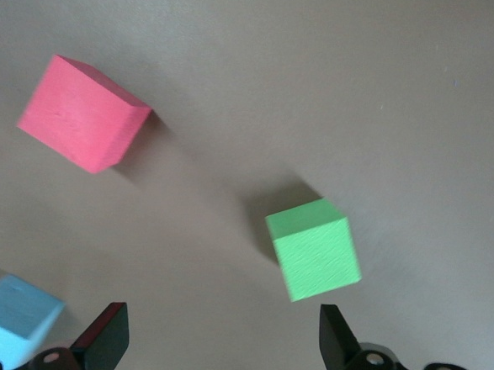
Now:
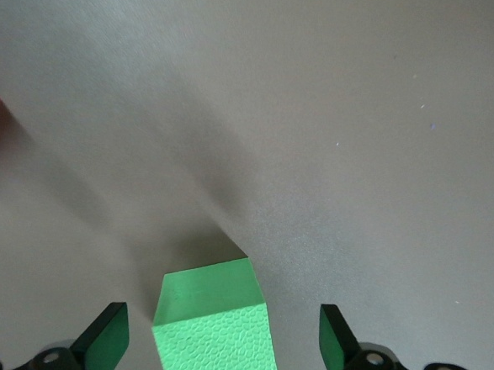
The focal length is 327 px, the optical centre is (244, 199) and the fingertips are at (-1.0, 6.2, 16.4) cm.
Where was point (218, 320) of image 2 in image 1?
[315, 233]
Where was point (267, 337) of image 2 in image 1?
[348, 242]
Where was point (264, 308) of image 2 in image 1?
[344, 221]
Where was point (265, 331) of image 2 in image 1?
[346, 238]
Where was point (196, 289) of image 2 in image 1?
[293, 219]
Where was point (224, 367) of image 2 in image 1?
[321, 264]
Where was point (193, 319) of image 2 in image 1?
[298, 233]
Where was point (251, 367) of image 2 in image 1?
[339, 263]
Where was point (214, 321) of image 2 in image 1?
[312, 234]
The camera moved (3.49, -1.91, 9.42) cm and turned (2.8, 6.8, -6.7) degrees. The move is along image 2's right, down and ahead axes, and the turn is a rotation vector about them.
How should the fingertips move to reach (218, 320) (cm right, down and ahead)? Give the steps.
Same point in image 1: (315, 233)
Lens distortion: small
Without the rotation = (315, 233) rotated by (-2.8, -6.8, 6.7) degrees = (270, 254)
Parallax in y = 254 - 320 = -66 px
Pixels from centre = 254 - 199 = 55 px
Depth = (focal length * move down - pixels from centre * move ahead) / parallax = (327 * (-1.91) - 55 * 9.42) / (-66) = (-624.57 - 518.1) / (-66) = -1142.67 / (-66) = 17.3 cm
Right of the camera = (x - centre x) * depth / focal length = (218 - 244) * 17.3 / 327 = -1.4 cm
Down from the camera = (y - centre y) * depth / focal length = (320 - 199) * 17.3 / 327 = 6.4 cm
From the fingertips = (right, down, depth) - fingertips = (-1.4, 6.4, 17.3) - (-1.0, 6.2, 16.4) = (-0.4, 0.2, 0.9) cm
Would closing now pinch that exact spot? maybe
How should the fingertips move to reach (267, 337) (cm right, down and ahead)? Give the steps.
Same point in image 1: (348, 242)
Lens distortion: small
Without the rotation = (348, 242) rotated by (-2.8, -6.8, 6.7) degrees = (301, 266)
Parallax in y = 266 - 337 = -71 px
Pixels from centre = 266 - 199 = 67 px
Depth = (focal length * move down - pixels from centre * move ahead) / parallax = (327 * (-1.91) - 67 * 9.42) / (-71) = (-624.57 - 631.14) / (-71) = -1255.71 / (-71) = 17.7 cm
Right of the camera = (x - centre x) * depth / focal length = (267 - 244) * 17.7 / 327 = 1.2 cm
Down from the camera = (y - centre y) * depth / focal length = (337 - 199) * 17.7 / 327 = 7.5 cm
From the fingertips = (right, down, depth) - fingertips = (1.2, 7.5, 17.7) - (-1.0, 6.2, 16.4) = (2.2, 1.3, 1.3) cm
Would closing now pinch that exact spot? maybe
